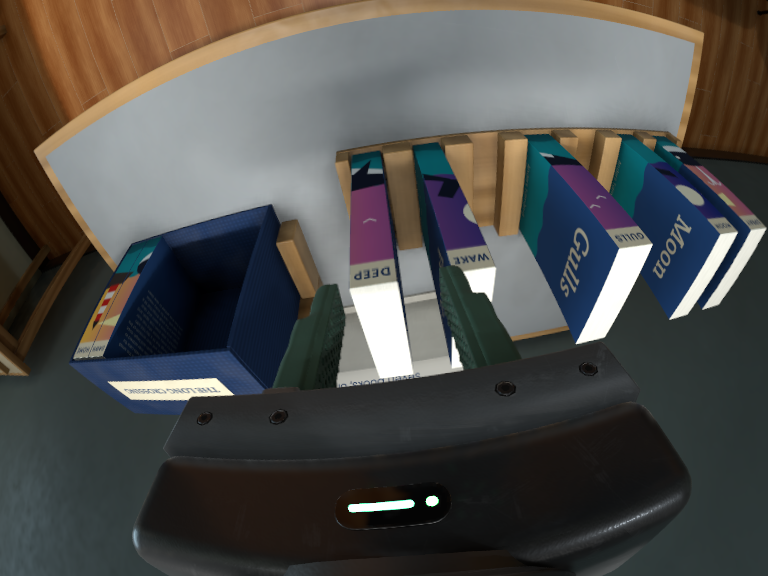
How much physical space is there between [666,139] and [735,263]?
6.87 inches

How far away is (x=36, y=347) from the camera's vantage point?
2.679ft

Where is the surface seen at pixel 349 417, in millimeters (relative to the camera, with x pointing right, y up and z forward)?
(-7, -27, 68)

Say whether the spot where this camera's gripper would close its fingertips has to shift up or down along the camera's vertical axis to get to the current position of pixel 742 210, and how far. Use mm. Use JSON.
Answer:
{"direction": "up", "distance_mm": 75}

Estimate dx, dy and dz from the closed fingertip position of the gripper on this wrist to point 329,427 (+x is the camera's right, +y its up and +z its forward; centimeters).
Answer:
(-1.5, -2.7, -9.7)

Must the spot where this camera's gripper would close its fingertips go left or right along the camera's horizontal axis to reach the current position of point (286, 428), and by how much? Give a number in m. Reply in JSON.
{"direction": "left", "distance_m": 0.024}

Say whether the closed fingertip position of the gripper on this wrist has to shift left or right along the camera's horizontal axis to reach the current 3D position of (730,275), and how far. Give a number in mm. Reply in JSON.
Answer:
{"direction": "right", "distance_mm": 338}

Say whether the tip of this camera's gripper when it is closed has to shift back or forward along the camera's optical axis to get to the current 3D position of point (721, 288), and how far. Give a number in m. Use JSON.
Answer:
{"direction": "forward", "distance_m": 0.062}

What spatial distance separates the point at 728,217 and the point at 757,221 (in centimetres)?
3.5

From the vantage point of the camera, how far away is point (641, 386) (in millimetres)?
487

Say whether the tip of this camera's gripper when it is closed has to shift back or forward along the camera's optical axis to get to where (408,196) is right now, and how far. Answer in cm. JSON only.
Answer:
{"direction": "forward", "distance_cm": 16.4}

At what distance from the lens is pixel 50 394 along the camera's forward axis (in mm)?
661

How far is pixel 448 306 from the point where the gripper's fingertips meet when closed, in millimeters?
36

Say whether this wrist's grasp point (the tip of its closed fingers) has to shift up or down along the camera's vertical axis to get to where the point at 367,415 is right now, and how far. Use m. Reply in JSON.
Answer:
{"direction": "down", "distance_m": 0.024}

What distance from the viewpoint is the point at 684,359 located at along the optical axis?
493mm

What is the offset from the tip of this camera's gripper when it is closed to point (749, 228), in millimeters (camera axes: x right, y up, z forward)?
(317, 55, 8)

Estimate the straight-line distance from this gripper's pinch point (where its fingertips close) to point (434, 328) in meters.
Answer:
0.295

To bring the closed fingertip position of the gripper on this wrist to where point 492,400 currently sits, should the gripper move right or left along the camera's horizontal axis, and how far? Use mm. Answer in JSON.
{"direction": "right", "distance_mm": 19}

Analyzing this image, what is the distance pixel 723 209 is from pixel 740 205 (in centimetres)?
2.5

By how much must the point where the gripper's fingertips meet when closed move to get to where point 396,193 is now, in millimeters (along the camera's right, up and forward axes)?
(9, 95, 161)
